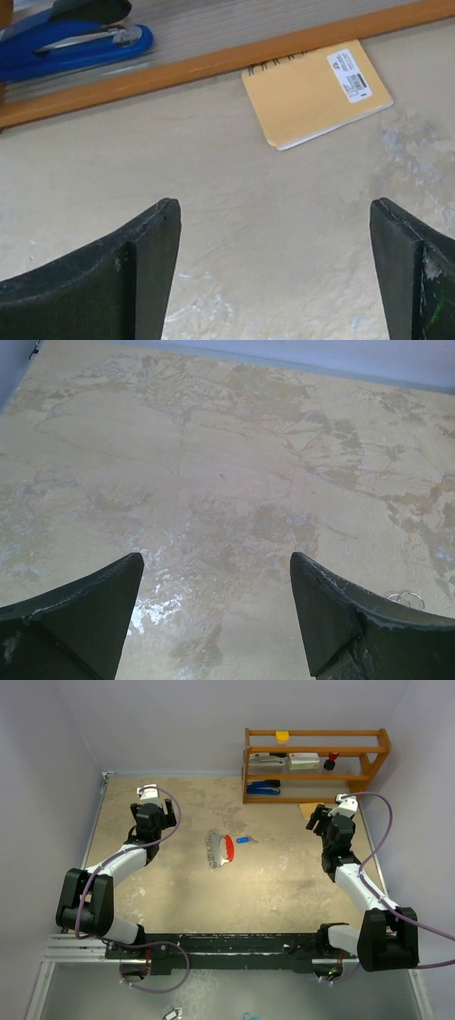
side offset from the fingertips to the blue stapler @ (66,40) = 190 millimetres to the left
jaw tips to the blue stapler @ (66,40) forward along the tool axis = 249 millimetres
